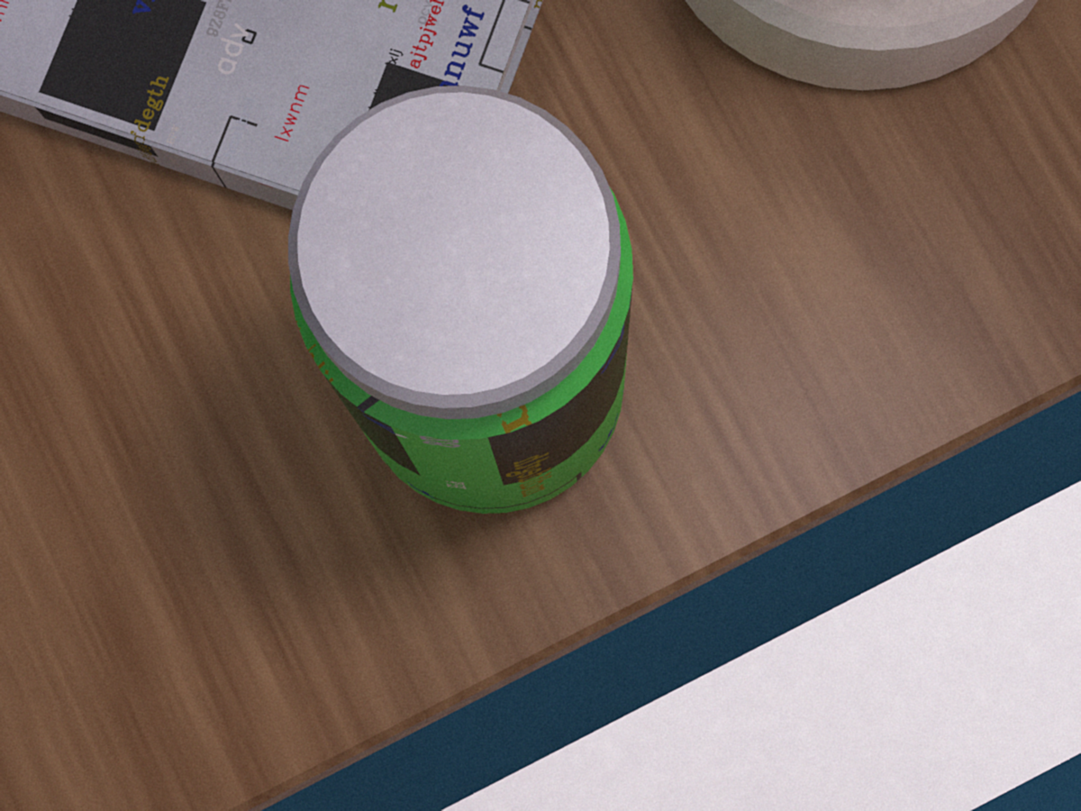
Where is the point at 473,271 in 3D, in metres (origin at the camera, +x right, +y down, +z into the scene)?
(-0.012, -0.024, 0.334)

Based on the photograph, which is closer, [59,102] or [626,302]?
[626,302]

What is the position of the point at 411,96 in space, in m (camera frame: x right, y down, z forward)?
(-0.023, -0.055, 0.341)

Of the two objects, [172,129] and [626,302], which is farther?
[172,129]

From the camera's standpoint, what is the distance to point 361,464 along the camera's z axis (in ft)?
1.515

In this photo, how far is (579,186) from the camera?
0.336 meters

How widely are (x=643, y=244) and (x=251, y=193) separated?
9.8cm

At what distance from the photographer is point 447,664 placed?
0.452 m

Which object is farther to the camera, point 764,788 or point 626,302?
point 626,302

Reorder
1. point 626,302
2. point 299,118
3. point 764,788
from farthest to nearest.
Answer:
point 299,118 > point 626,302 > point 764,788

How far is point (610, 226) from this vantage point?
33.5cm

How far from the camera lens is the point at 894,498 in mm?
1376

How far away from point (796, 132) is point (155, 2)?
162 millimetres

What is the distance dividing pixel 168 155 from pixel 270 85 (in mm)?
31

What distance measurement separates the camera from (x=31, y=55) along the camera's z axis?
1.523 feet

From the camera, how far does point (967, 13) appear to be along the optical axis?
1.452 feet

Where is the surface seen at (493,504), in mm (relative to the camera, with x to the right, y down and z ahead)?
(-11, 23, 437)

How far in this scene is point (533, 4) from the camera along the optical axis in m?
0.481

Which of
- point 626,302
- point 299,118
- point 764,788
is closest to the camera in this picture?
point 764,788

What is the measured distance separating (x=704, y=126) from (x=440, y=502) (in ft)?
0.380

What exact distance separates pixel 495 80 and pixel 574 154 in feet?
0.421

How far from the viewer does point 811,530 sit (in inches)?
54.08

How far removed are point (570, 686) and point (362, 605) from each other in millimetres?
918
